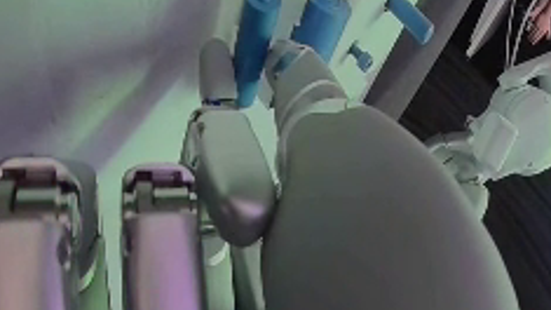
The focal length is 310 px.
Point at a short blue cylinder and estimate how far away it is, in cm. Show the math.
Position in the image: (327, 10)
Edges: (303, 13), (341, 30)
Size in pixels = √((341 - 303)² + (30 - 13)²) = 42 px
Actual size ≈ 2.1 cm
Depth = focal length × actual size / size in pixels = 310 × 2.1 / 42 = 15.5 cm
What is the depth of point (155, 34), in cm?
11.8
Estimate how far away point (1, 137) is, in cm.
8.7
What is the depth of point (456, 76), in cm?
219.1
